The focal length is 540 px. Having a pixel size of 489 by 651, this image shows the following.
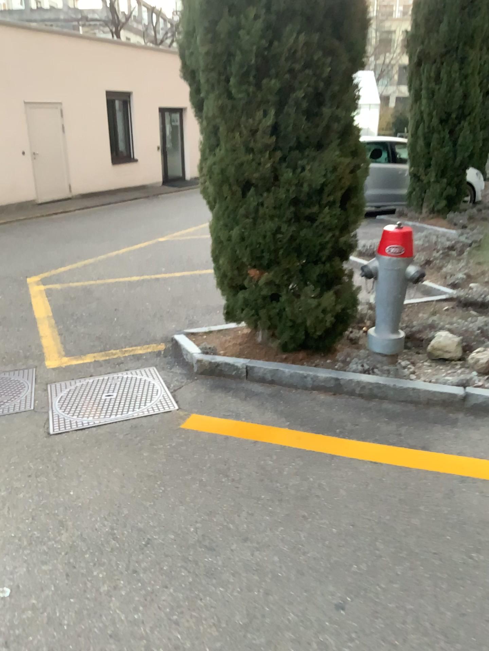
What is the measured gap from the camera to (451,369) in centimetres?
324

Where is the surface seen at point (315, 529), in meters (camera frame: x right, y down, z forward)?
(0.27, 0.80, 2.07)

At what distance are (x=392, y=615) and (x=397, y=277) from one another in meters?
1.96

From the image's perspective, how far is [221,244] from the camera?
340cm

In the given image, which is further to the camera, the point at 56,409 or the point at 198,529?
the point at 56,409

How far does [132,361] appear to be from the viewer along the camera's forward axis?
3721mm

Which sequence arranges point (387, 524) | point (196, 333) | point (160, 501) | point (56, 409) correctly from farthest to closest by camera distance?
point (196, 333) > point (56, 409) > point (160, 501) > point (387, 524)

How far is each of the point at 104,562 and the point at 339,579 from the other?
2.72ft

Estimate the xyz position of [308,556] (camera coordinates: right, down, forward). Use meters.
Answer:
(0.23, 0.85, 1.93)

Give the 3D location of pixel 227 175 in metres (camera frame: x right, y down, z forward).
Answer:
(-0.10, -0.82, 3.10)

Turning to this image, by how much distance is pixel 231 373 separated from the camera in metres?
3.37

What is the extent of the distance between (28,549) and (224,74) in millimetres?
2419

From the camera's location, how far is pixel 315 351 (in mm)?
3539

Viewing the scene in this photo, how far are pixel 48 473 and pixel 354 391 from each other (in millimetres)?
1644

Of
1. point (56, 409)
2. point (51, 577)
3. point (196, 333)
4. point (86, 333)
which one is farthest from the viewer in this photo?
point (86, 333)

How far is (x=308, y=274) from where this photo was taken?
10.8ft

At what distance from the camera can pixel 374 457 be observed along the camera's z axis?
2.46m

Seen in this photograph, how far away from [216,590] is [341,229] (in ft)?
6.96

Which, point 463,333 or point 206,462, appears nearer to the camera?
point 206,462

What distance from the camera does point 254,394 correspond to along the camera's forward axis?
313 cm

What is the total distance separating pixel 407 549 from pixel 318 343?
5.66 ft

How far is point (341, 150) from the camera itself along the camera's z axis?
10.1 feet

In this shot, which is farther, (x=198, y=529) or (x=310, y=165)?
(x=310, y=165)
